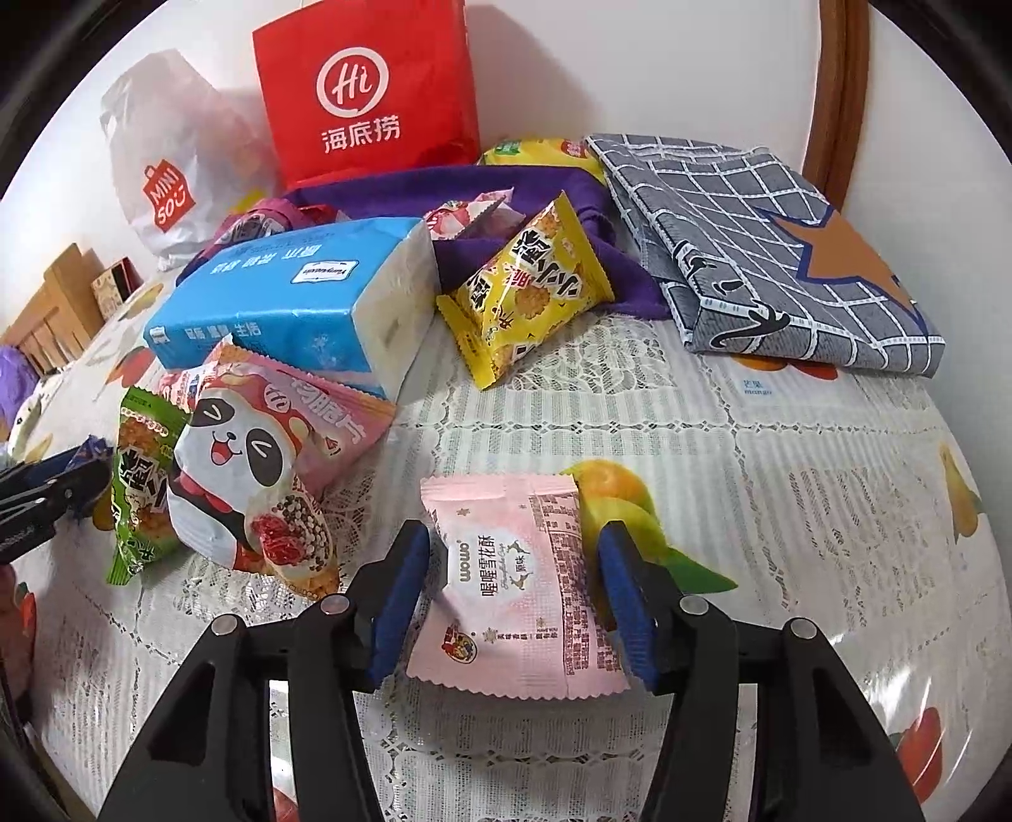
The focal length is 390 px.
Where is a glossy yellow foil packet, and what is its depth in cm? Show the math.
Location: (546, 278)
Endpoints: (496, 254), (551, 333)
Size in pixels = √((551 - 496)² + (333 - 254)²) = 96 px
Real size ≈ 4.4 cm
Depth = focal length × real size / size in pixels = 390 × 4.4 / 96 = 17.9 cm
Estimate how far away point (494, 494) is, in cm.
12.7
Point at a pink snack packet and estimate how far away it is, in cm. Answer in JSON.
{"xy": [511, 626], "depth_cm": 9.6}
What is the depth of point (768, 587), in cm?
10.5
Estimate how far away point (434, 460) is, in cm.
14.6
